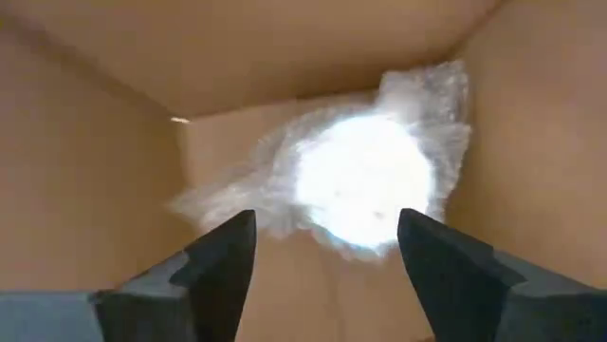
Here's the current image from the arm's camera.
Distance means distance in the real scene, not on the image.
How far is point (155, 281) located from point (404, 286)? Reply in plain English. The real-world distance between point (155, 281) and point (404, 286) is approximately 30.1 cm.
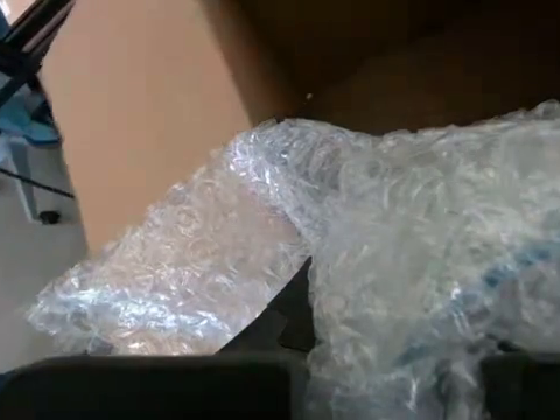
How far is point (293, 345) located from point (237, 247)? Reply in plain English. The real-world distance between point (293, 345) and point (237, 247) is approximately 10.1 cm.
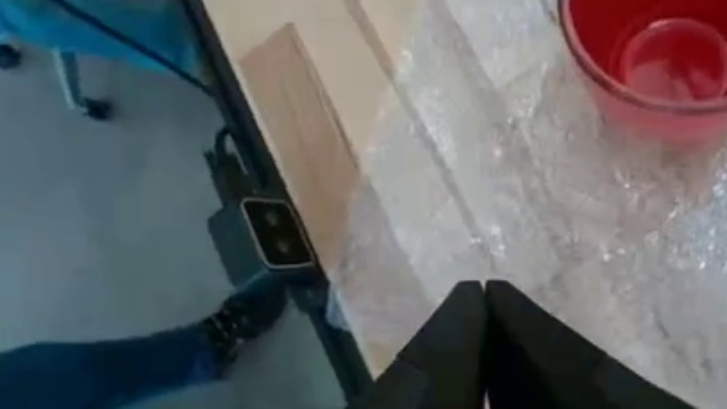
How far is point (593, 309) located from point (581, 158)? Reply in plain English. The real-world distance between point (593, 309) and point (581, 158) is approximately 7.7 cm.
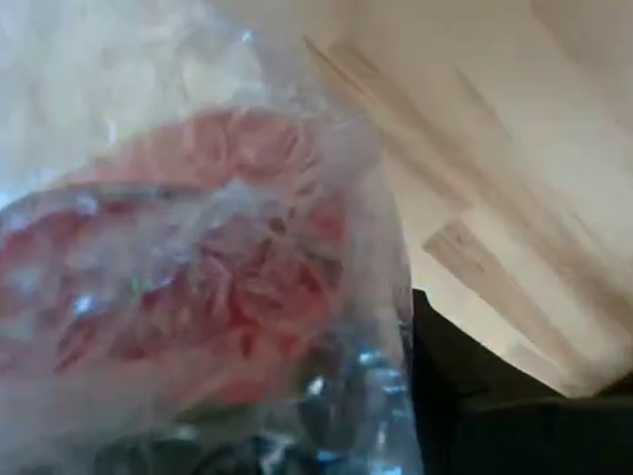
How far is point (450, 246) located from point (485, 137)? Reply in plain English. The real-world distance between point (450, 246) and point (485, 137) is approximately 7.2 cm.
